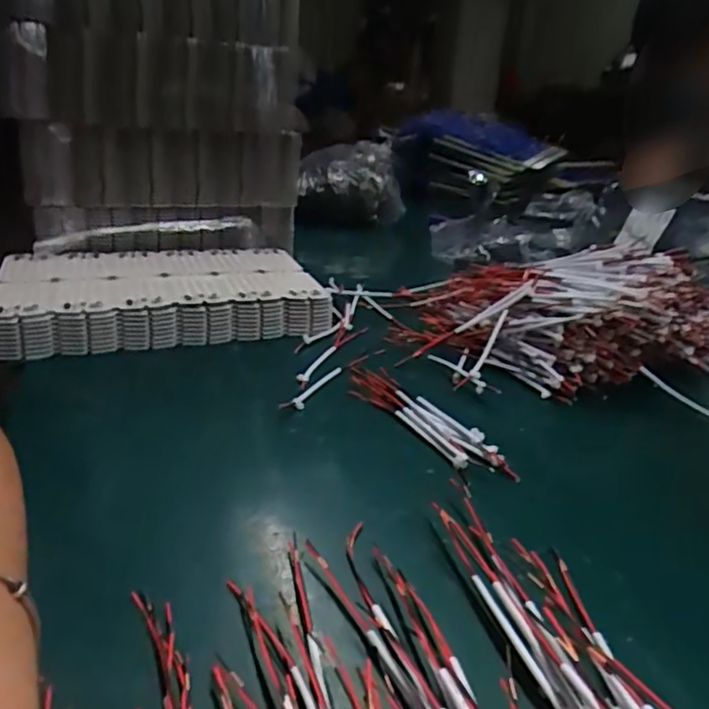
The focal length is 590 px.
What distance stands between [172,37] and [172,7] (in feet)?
0.096

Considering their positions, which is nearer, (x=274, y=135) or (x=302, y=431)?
(x=302, y=431)

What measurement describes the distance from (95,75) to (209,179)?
0.145m

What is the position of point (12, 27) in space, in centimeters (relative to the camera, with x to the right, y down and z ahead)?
(-31.4, -30.0, 53.7)

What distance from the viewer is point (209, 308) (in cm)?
53.0

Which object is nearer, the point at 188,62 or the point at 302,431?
the point at 302,431

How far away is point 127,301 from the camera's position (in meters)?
0.509

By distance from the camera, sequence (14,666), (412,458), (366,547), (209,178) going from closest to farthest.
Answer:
(14,666) → (366,547) → (412,458) → (209,178)

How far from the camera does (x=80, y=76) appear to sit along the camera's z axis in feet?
1.862

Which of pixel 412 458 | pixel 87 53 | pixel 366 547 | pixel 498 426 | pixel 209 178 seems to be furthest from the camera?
pixel 209 178

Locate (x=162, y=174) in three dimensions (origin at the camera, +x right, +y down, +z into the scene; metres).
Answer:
(-0.215, -0.201, 0.653)

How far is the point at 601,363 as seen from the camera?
482 millimetres

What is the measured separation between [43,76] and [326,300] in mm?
338

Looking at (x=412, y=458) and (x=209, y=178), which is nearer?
(x=412, y=458)

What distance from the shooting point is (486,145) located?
3.576 feet

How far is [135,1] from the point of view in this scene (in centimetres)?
56.8

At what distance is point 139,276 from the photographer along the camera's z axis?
1.941 ft

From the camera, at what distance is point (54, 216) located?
59.9cm

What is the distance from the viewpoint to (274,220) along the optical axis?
0.708 metres

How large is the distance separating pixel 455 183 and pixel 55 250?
734 mm

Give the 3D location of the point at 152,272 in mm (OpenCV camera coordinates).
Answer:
(-207, -84, 602)

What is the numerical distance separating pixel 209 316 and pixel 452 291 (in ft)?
0.848

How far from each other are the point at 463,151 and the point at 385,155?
0.152 meters
